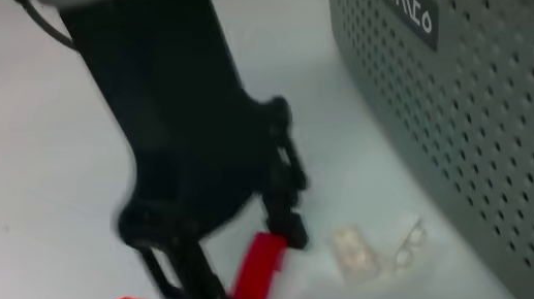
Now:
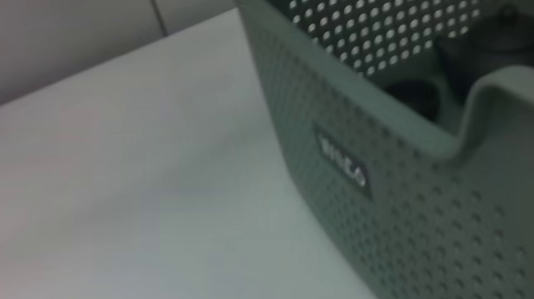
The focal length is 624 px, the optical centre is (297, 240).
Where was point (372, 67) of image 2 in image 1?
out of view
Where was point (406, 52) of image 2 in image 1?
out of view
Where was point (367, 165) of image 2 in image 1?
[439, 7]
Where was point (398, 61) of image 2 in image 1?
out of view
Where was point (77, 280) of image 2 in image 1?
[105, 114]
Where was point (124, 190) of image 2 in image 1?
hidden
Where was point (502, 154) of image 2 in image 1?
out of view
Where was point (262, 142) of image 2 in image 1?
[311, 2]
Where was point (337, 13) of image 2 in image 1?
out of view
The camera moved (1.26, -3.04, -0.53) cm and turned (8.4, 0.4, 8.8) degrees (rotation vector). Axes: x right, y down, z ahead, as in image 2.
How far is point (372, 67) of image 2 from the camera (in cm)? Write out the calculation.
In image 1: out of view, so can't triangulate
Depth ~ 48.1 cm
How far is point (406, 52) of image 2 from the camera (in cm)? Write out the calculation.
In image 1: out of view, so can't triangulate
Depth ~ 48.5 cm
